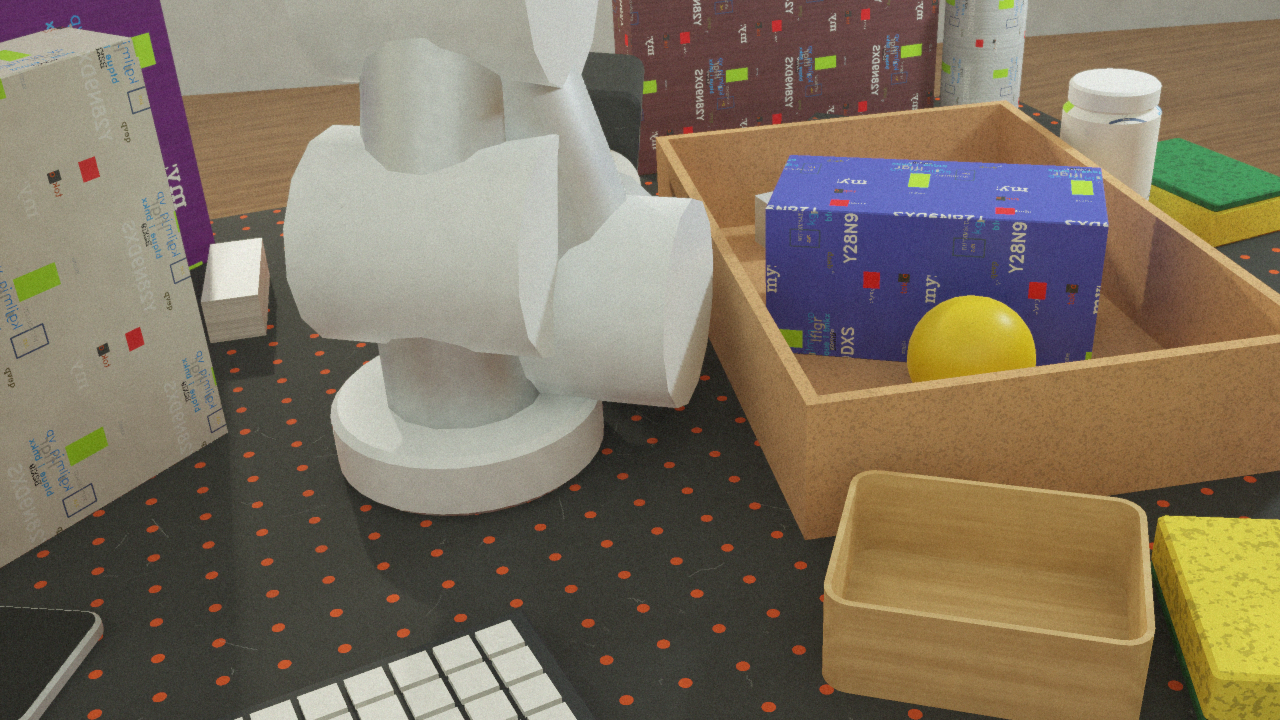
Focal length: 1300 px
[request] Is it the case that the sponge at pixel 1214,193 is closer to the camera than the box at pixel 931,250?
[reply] no
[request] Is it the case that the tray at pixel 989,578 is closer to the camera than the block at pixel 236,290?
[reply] yes
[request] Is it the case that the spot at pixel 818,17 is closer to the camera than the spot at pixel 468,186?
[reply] no
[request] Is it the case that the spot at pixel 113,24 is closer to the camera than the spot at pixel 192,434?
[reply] no
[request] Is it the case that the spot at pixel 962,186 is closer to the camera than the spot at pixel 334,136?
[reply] no
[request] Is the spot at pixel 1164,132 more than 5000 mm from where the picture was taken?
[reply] no
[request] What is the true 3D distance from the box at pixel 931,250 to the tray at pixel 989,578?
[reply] 211 mm
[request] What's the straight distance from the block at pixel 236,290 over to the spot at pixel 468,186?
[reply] 299 mm
